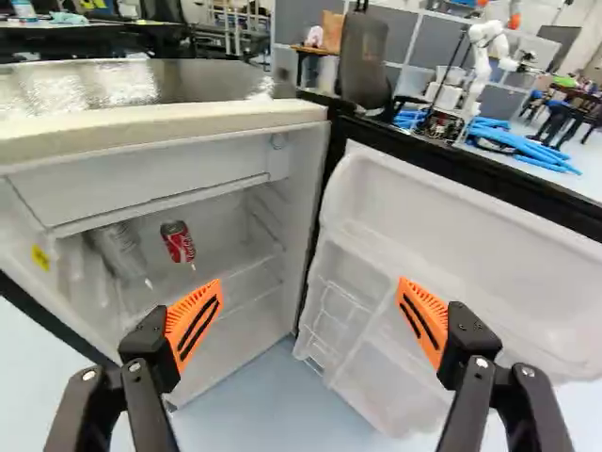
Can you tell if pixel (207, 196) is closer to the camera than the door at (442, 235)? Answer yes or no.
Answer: no
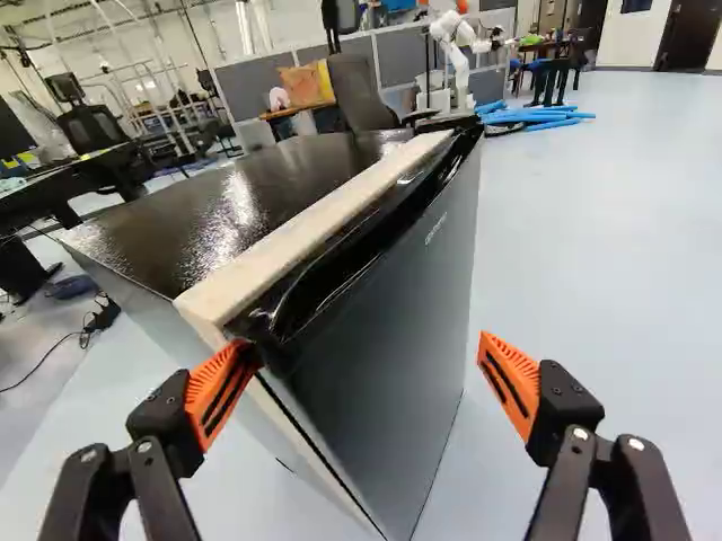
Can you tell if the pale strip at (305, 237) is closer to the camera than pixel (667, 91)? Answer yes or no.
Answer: yes
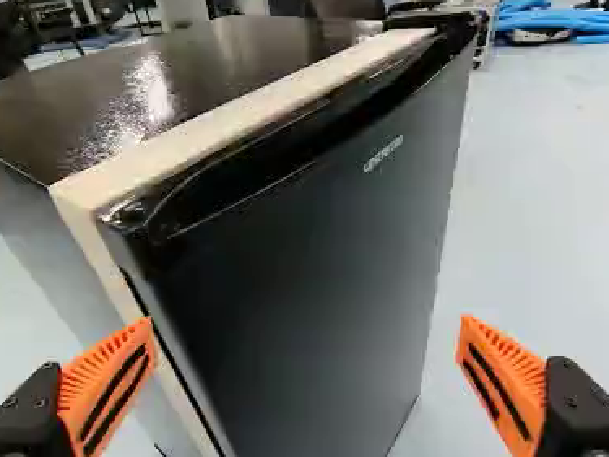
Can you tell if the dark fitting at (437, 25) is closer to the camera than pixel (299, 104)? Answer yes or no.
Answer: no
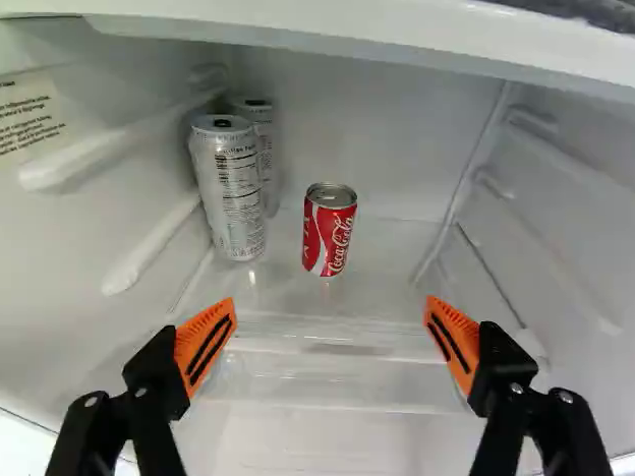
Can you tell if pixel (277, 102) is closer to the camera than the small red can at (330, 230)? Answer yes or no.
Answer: no
